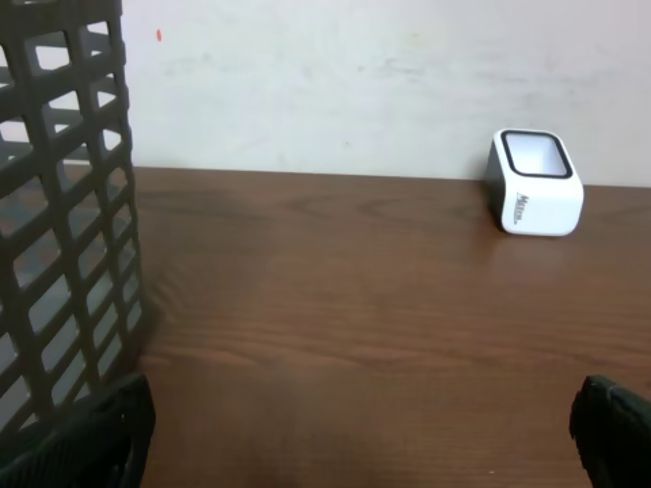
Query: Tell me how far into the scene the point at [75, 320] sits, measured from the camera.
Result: Approx. 218 millimetres.
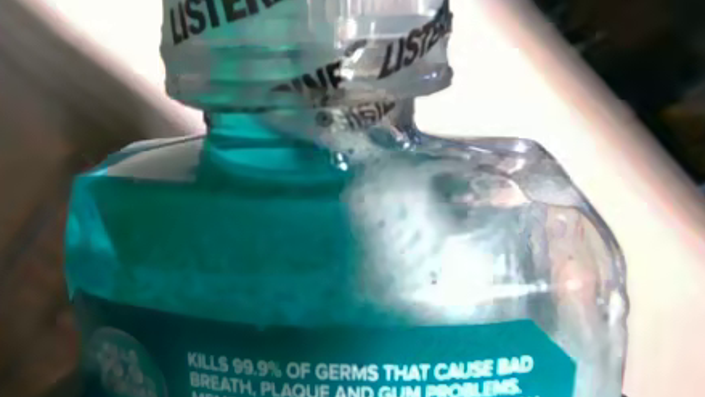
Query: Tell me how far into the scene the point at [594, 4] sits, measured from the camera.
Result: Approx. 471 millimetres.
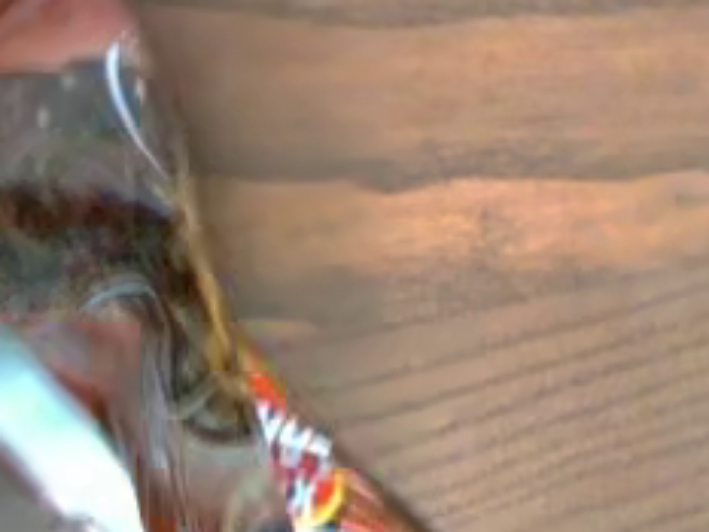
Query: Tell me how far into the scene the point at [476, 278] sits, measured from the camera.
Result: Approx. 164 millimetres.
